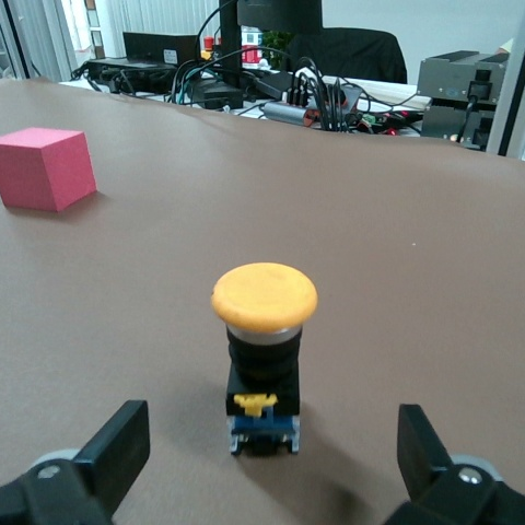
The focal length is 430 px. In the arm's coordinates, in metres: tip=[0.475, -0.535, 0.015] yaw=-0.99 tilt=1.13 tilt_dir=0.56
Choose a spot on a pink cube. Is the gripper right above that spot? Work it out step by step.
Pink cube: pixel (41, 164)
Where the gripper would land: (274, 427)
Gap right in the picture: about -0.214 m
Gap up in the picture: about 0.248 m
Picture right, in the arm's axes = (cos(yaw), sin(yaw)) = (cos(-0.99), sin(-0.99)) = (0.549, -0.836)
Picture up, in the arm's axes = (-sin(yaw), cos(yaw)) = (0.836, 0.549)
Move = gap right * picture right + gap up * picture up = -0.214 * (0.549, -0.836) + 0.248 * (0.836, 0.549) = (0.090, 0.315) m
New position = tip + move = (0.475, -0.535) + (0.090, 0.315) = (0.565, -0.220) m
Length of the move = sqrt(0.090^2 + 0.315^2) = 0.328 m
Lined up (within 0.02 m)? 0.328 >= 0.02, so no
